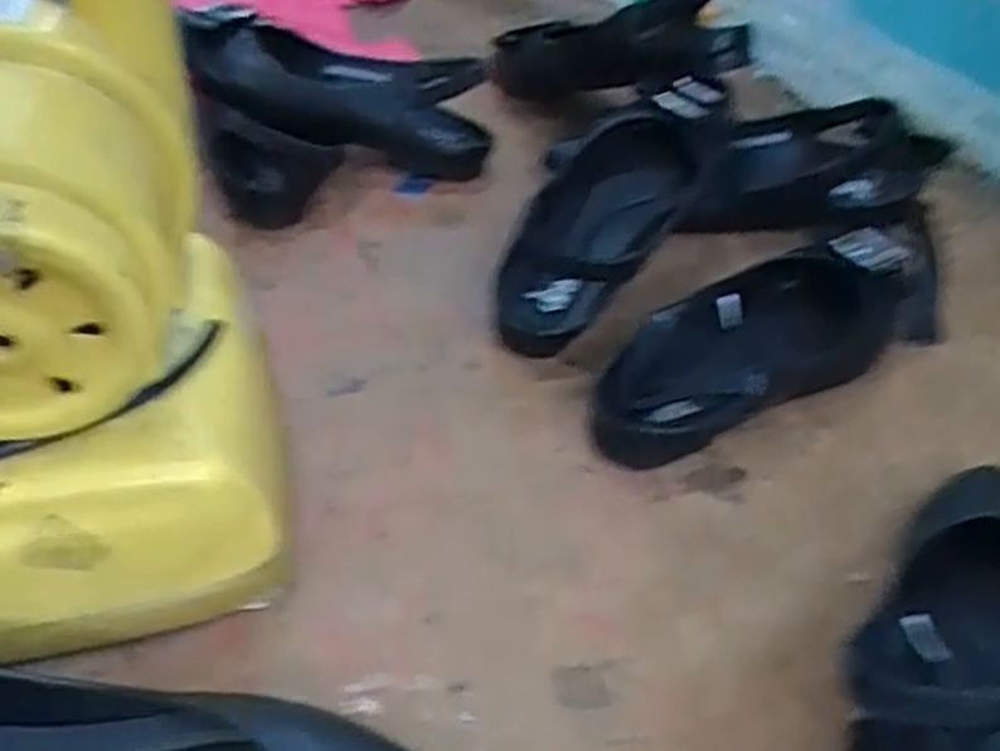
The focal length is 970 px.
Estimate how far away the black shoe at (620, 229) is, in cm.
57.0
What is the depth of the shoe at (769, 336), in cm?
52.0
